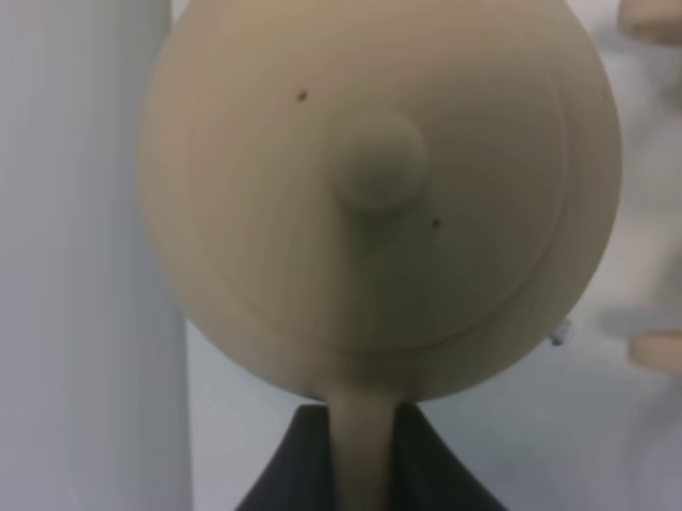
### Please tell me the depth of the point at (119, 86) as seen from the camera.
34.0 centimetres.

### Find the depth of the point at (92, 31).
33.5 centimetres.

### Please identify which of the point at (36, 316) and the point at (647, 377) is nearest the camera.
The point at (647, 377).

